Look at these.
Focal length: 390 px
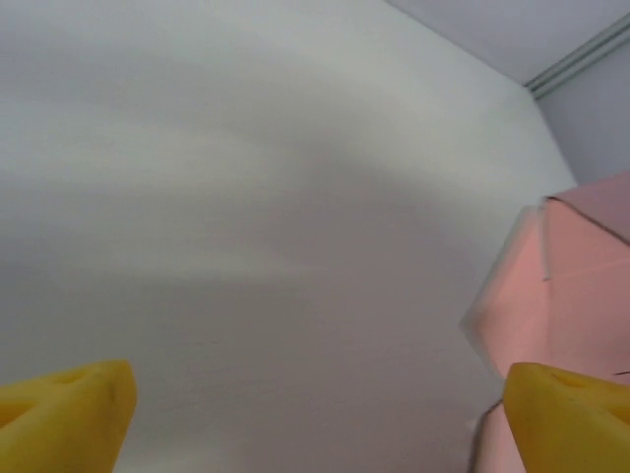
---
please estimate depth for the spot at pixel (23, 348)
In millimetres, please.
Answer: 125
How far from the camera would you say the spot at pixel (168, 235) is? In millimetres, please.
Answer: 171
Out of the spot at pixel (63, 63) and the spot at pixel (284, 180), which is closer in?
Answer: spot at pixel (63, 63)
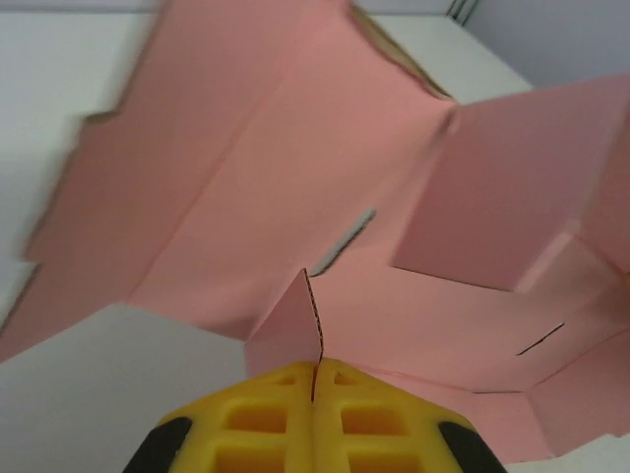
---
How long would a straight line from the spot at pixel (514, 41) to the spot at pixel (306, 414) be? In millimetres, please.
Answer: 690
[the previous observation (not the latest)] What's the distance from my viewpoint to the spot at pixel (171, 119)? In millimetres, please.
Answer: 196
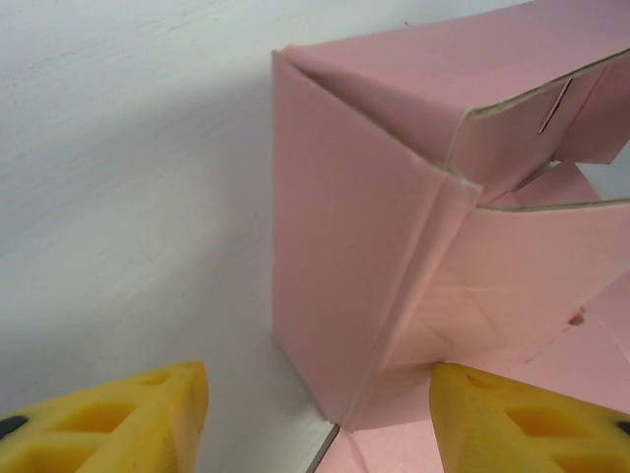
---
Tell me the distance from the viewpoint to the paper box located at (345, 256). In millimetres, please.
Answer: 75
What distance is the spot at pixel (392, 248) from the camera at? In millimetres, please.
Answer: 63
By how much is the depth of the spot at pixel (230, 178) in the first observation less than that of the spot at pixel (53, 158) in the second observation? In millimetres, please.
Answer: 43
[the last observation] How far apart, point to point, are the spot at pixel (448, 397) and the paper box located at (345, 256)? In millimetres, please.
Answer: 38
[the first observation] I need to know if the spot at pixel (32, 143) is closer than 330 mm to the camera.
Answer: Yep.
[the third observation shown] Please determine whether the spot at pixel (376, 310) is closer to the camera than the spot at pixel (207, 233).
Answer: Yep.
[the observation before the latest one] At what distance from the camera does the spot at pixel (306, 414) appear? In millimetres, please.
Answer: 66
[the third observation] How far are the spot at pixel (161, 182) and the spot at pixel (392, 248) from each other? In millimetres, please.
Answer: 109
